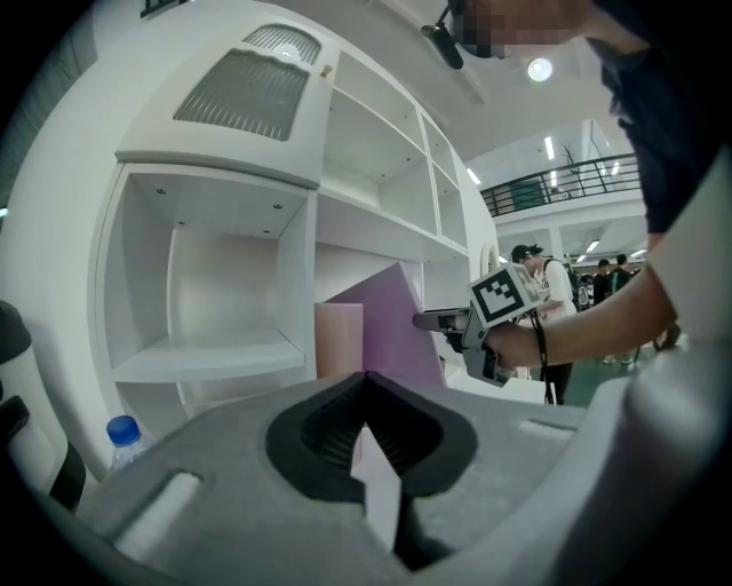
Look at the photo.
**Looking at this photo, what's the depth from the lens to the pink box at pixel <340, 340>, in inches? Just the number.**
10.1

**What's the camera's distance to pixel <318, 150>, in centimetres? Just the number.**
22.9

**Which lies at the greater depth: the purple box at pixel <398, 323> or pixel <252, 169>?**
purple box at pixel <398, 323>

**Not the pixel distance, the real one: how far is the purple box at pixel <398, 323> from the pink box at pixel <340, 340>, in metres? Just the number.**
0.130

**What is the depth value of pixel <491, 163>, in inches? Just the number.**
133.5

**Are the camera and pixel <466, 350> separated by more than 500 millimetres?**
no

